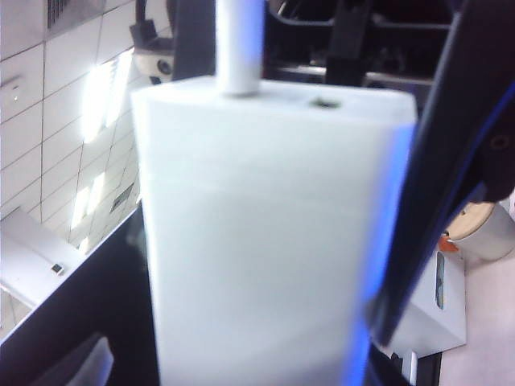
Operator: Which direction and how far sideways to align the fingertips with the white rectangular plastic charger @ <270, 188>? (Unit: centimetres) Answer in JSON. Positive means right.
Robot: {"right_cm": 1.0}
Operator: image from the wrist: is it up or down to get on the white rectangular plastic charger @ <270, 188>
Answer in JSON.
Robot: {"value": "up"}
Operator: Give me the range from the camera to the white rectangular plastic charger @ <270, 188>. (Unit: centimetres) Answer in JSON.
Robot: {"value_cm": 5.6}
